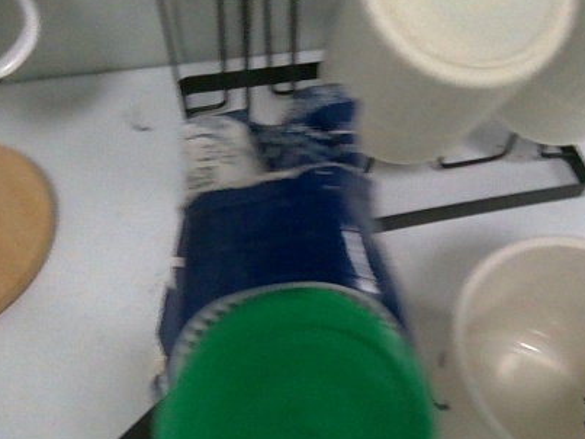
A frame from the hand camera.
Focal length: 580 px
I need to know which of the point at (x=160, y=55) and the point at (x=77, y=218) is farther from the camera. Reply in plain English.
It's the point at (x=160, y=55).

Which is the more faraway one, the point at (x=553, y=186) or the point at (x=202, y=387)? Reply in plain English.
The point at (x=553, y=186), it's more distant.

Given the point at (x=243, y=242) and the point at (x=475, y=239), return the one closer to the camera. Reply in plain English.
Looks like the point at (x=243, y=242).

Give me the range from the camera to the point at (x=57, y=192). Reply in plain English.
33.4 centimeters or so.

How long would a straight line from the point at (x=243, y=242) to the point at (x=57, y=192) be? Reply in plain English.
28.7 centimeters or so.

